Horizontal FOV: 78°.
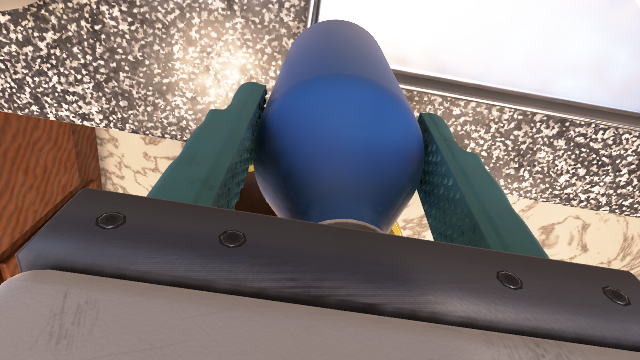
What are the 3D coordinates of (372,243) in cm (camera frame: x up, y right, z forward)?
(-1.2, 1.0, 7.5)

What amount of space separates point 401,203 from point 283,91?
6.1cm

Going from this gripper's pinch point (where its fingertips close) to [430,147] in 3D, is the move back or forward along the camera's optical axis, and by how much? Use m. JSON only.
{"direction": "back", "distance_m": 0.027}

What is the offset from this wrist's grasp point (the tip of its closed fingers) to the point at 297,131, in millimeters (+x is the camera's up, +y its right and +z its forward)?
(-10, -16, -50)

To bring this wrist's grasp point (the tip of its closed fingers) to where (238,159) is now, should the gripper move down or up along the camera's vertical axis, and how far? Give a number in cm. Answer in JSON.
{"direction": "down", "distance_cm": 2.0}

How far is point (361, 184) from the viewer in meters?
0.118

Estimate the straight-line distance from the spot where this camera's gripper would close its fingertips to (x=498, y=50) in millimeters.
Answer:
389

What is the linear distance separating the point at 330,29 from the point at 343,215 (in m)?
0.155

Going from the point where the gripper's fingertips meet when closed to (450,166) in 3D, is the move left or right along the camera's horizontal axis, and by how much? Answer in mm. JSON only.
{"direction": "right", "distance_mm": 36}

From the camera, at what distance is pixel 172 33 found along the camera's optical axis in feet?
1.659

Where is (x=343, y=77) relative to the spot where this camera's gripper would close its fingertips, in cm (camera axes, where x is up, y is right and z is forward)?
(1.1, 0.0, -3.9)

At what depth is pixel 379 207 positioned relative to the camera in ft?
0.388

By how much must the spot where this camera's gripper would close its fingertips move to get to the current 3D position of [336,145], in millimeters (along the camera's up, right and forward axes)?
(-16, -4, -59)

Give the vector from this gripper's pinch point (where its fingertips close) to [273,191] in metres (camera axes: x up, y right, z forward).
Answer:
(-0.030, -0.025, -0.046)

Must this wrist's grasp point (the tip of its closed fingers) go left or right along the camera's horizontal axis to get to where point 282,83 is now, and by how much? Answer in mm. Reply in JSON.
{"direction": "left", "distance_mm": 25}

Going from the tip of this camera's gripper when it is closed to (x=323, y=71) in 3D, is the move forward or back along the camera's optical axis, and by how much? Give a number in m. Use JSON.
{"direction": "back", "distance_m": 0.032}

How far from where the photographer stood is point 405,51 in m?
0.489

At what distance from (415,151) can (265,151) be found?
0.178 feet

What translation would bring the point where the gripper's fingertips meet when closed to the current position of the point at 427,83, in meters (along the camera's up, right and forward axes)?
(0.091, 0.122, 0.302)

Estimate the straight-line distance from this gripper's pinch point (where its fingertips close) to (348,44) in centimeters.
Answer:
4.1
